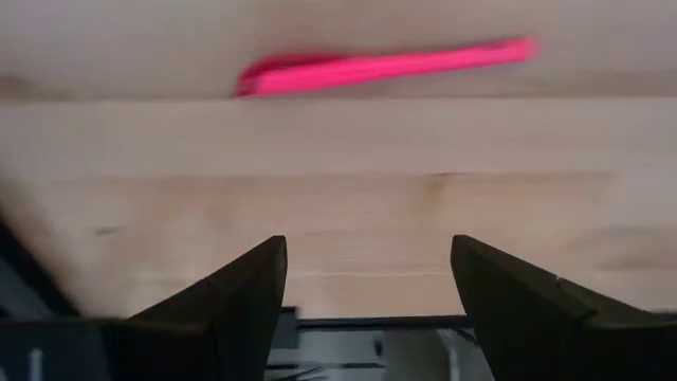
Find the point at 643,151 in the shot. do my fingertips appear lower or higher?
Lower.
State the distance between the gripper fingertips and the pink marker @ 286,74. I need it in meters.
Approximately 0.099 meters.
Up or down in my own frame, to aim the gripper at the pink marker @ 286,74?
Up.
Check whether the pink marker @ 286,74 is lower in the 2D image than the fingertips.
No.
